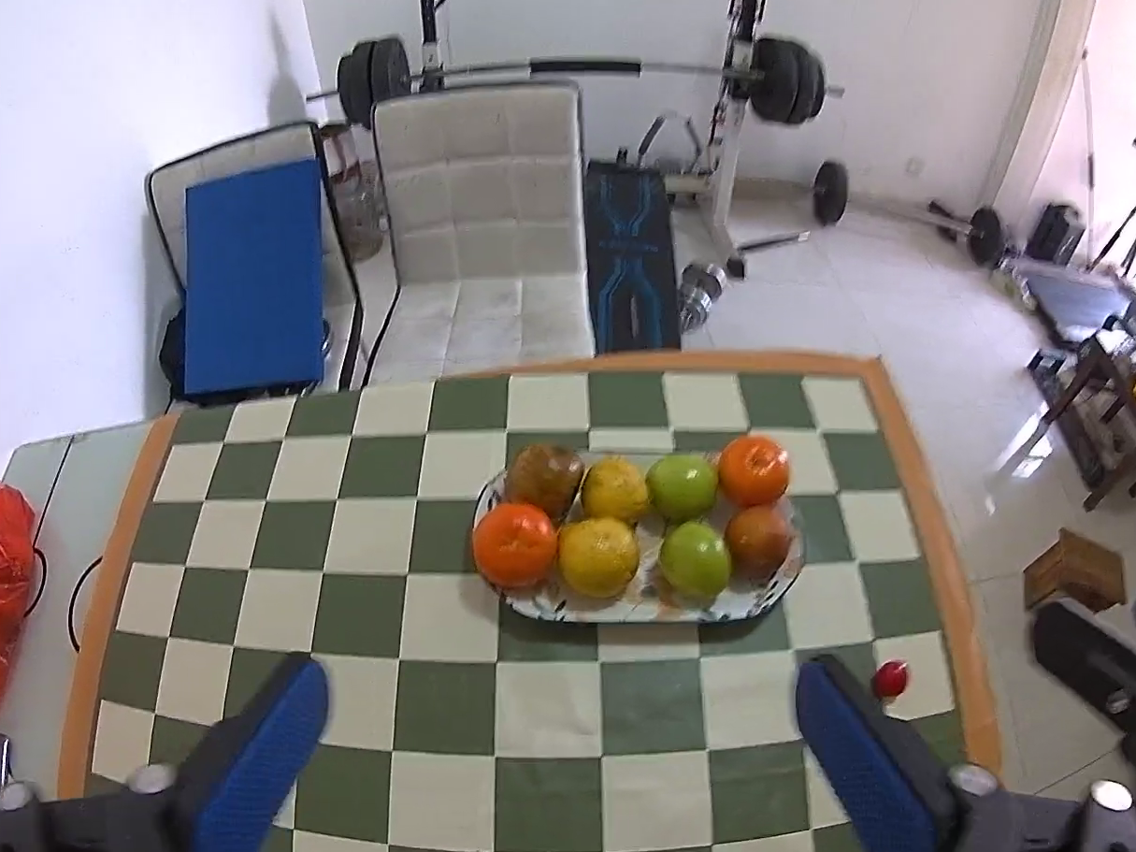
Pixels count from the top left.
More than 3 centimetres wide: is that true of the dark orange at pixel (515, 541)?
Yes
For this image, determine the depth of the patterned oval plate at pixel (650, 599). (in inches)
17.9 inches
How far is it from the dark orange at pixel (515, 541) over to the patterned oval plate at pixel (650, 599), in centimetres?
12.2 centimetres
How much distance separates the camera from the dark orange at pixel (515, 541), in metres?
0.425 metres
